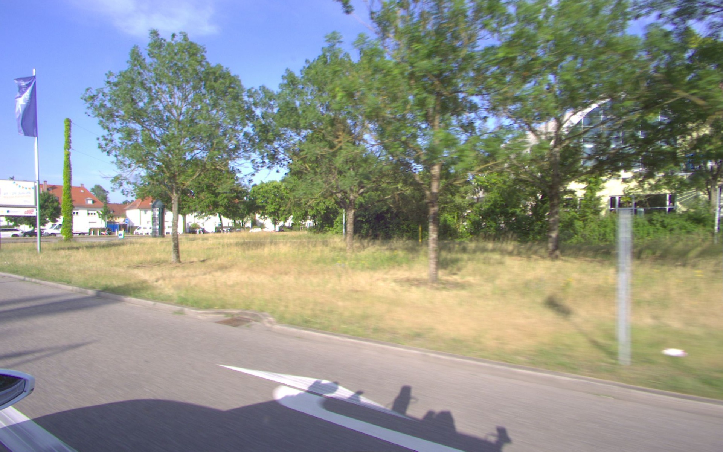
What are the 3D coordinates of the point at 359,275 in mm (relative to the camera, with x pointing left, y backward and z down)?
(62, -11261, 1258)

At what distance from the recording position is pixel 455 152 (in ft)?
25.1

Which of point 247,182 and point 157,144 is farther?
point 247,182

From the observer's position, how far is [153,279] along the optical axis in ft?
36.5

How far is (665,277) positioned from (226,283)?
11761 millimetres

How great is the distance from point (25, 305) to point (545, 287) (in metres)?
11.2

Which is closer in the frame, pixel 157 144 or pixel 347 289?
pixel 347 289

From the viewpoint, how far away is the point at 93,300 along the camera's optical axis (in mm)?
8301

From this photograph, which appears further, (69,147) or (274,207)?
(274,207)

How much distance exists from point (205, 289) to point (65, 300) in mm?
2899

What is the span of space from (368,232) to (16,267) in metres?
24.2

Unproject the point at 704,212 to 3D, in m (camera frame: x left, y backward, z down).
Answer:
(-19.88, -21.46, -1.12)

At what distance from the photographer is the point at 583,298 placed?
26.5ft

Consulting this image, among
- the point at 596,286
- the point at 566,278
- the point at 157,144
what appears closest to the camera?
the point at 596,286

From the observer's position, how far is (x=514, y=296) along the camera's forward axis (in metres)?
8.18

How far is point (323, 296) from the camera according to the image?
317 inches

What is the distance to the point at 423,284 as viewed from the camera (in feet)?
34.8

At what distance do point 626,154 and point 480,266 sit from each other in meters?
6.79

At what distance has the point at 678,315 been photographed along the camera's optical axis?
649cm

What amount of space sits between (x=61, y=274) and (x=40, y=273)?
3.02ft

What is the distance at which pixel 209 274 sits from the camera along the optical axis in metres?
12.9

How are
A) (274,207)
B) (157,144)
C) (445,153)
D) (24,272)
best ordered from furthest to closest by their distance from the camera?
(274,207), (157,144), (24,272), (445,153)

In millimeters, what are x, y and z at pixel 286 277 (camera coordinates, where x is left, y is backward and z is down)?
(2340, -11450, 1312)
